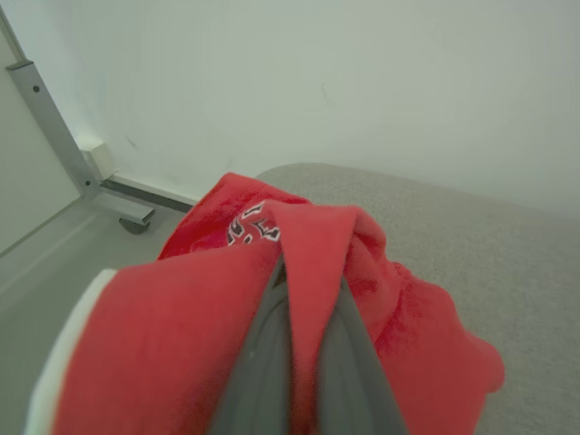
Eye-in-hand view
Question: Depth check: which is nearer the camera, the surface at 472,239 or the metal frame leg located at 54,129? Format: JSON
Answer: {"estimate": "surface at 472,239"}

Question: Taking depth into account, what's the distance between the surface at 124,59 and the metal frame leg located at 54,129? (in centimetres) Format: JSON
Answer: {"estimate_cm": 22.8}

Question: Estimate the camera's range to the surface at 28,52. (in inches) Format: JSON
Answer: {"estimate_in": 23.8}

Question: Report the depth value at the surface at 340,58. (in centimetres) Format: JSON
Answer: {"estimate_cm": 44.3}

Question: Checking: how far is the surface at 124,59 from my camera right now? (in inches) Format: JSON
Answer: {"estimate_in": 23.7}

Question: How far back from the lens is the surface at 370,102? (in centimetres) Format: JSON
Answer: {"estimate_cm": 46.1}

